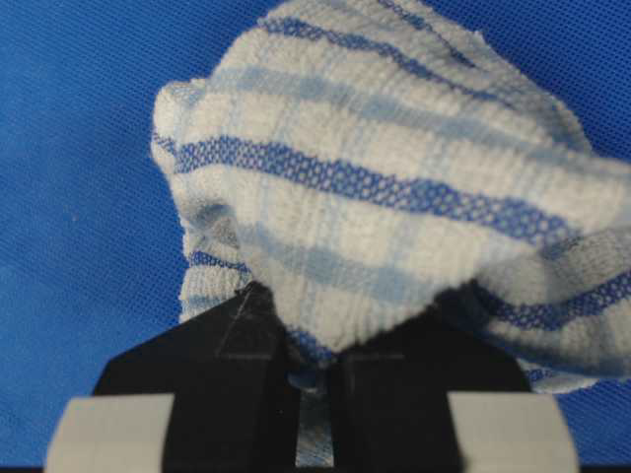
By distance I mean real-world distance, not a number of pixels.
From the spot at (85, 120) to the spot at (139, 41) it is 0.025 metres.
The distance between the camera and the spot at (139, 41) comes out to 0.167 metres.
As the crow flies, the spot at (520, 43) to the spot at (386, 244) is 0.092 metres.
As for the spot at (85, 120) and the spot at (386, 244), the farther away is the spot at (85, 120).
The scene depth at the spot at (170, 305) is 0.173 metres.
